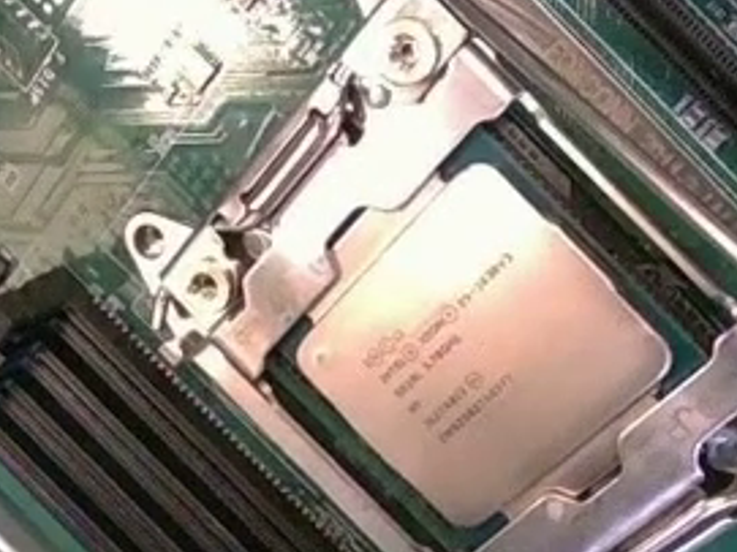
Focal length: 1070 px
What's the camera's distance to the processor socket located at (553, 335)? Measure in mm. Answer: Depth: 146 millimeters.
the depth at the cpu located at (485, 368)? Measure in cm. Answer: Estimated at 15.1 centimeters.
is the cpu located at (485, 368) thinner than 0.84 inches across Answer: No
